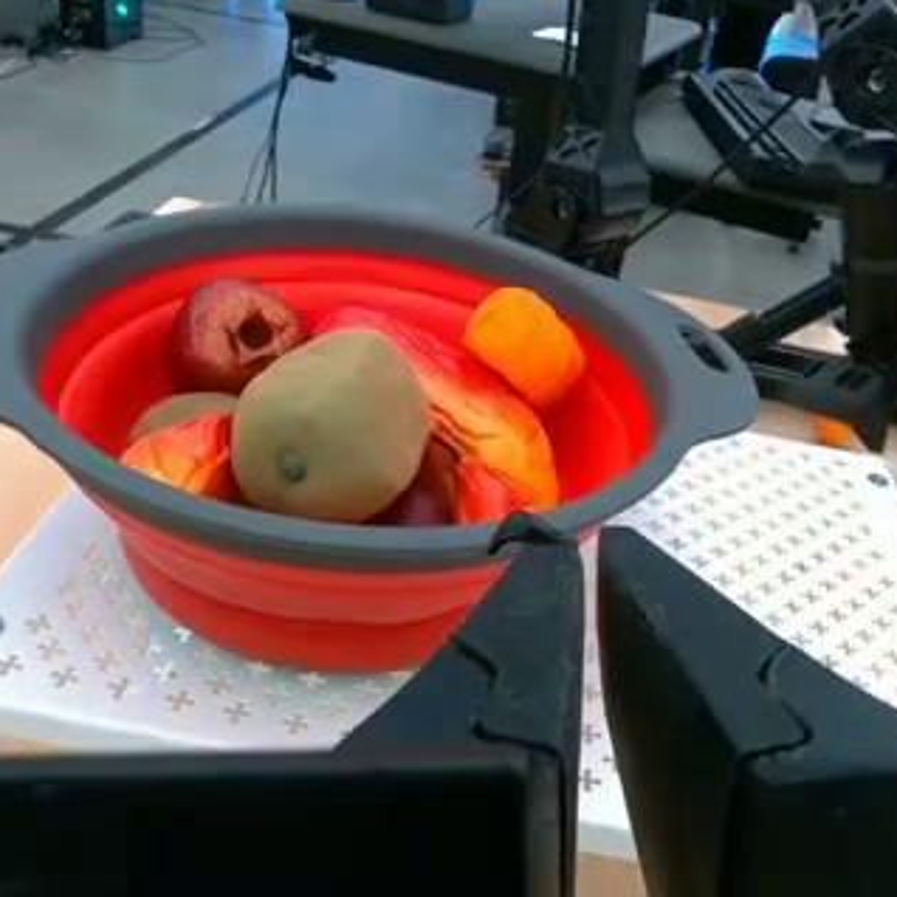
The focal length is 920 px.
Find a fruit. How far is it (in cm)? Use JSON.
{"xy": [334, 416], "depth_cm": 22.3}
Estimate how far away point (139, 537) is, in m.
0.221
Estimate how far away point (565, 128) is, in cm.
68.6
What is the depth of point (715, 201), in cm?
108.5
